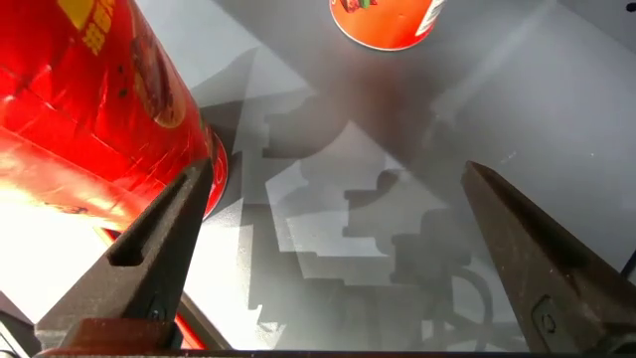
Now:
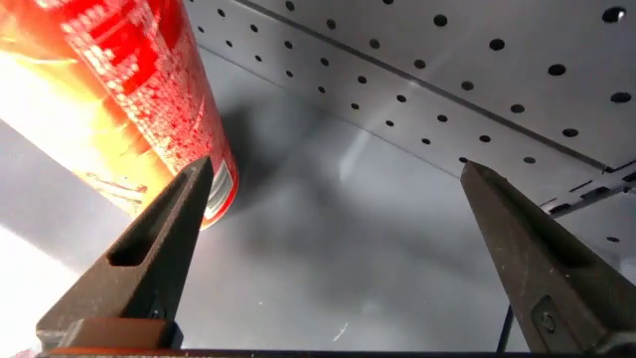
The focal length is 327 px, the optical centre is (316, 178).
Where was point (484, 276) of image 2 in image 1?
[619, 153]
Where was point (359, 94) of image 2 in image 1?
out of view
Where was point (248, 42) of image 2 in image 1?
out of view
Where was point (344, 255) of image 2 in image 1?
[484, 96]
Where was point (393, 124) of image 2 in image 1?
out of view
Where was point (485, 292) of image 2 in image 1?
[617, 166]
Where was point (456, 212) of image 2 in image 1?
[603, 89]
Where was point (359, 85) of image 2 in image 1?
out of view
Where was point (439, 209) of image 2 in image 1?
[587, 81]
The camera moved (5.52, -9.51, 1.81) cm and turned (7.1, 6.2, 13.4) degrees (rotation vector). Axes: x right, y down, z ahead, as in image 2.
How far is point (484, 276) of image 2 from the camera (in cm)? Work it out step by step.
In image 1: (619, 153)
Lens distortion: small
Corrected for the turn = (619, 153) rotated by (-7.1, -6.2, -13.4) degrees = (548, 135)
Disparity in y = 135 − 276 = -141 px
Pixels from centre = 135 − 178 = -43 px
Depth = (focal length × move down − pixels from centre × move ahead) ÷ disparity = (327 × (-9.51) − (-43) × 1.81) ÷ (-141) = (-3109.77 − (-77.83)) ÷ (-141) = -3031.94 ÷ (-141) = 21.5 cm
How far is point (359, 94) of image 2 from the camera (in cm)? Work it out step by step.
In image 1: out of view, so can't triangulate
Depth ≈ 20.8 cm
